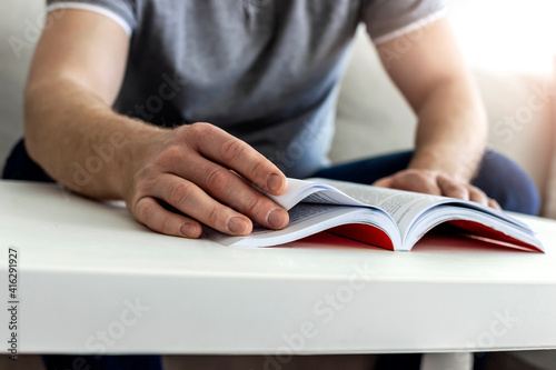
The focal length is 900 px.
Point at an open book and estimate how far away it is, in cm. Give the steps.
Pixel: (379, 216)
Edges: (209, 229), (533, 232)
Size in pixels = sqrt((533 - 209)^2 + (232 - 229)^2) = 324 px
Physical size ≈ 27.0 cm
Distance from the camera = focal length * physical size / size in pixels = 900 * 27.0 / 324 = 75.0 cm
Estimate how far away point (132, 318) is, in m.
0.600
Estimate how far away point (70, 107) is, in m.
0.975
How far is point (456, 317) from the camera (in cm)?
64.2
